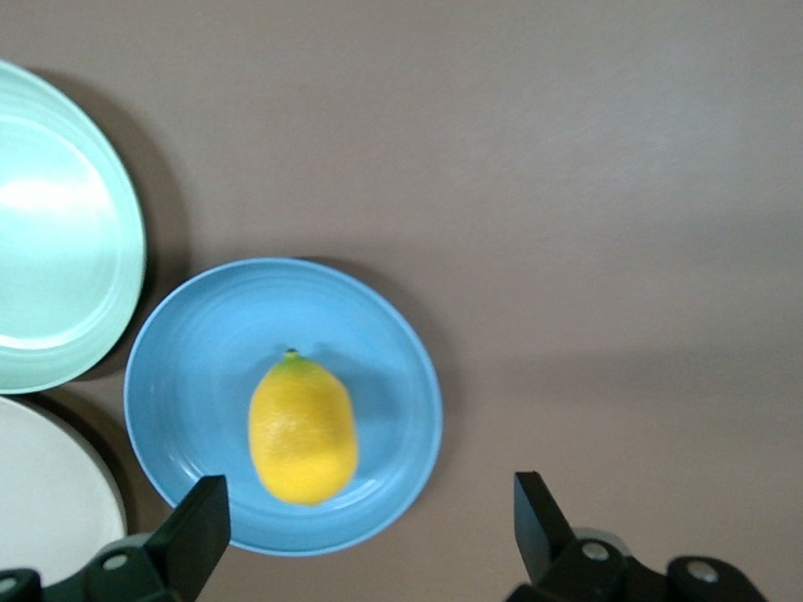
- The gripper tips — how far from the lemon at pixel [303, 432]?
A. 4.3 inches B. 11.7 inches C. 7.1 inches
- A.
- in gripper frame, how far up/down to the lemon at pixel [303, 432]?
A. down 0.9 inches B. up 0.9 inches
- A.
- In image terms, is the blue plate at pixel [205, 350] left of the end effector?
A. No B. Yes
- B.
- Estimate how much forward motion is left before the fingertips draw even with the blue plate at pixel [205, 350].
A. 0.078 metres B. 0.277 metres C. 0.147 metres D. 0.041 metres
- C.
